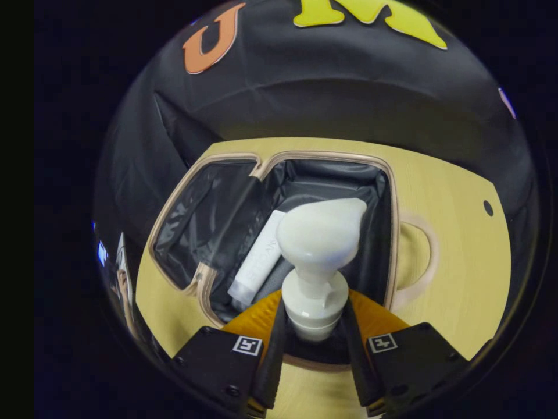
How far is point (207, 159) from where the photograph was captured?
0.429 meters

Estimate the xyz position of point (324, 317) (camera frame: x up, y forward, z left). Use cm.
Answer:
(-6.8, 8.9, -2.3)

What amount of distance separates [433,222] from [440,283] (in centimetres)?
13.0

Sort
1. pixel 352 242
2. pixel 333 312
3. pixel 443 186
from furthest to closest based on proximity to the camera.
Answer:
pixel 443 186
pixel 333 312
pixel 352 242

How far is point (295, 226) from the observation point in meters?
0.076

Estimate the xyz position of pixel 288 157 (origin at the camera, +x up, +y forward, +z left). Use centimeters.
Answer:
(10.6, 33.0, -1.4)

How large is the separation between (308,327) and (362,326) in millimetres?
40

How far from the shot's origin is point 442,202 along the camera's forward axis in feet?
0.917

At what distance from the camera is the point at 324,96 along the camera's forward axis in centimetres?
39.9

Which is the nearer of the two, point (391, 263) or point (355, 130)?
point (391, 263)

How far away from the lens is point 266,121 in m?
0.488

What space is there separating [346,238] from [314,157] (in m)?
0.269

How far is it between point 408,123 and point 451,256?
0.401m

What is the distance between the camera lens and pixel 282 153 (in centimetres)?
33.2

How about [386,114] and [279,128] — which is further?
[279,128]

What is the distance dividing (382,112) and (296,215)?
492 mm

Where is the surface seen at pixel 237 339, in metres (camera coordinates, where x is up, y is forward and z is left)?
(-0.066, 0.067, 0.023)

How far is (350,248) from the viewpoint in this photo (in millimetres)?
66

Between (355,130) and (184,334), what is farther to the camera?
(355,130)

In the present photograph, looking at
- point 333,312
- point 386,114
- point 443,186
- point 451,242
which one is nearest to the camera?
point 333,312

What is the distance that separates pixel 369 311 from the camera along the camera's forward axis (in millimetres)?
87

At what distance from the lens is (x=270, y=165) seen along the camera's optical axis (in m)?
0.334

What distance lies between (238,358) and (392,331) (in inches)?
2.97
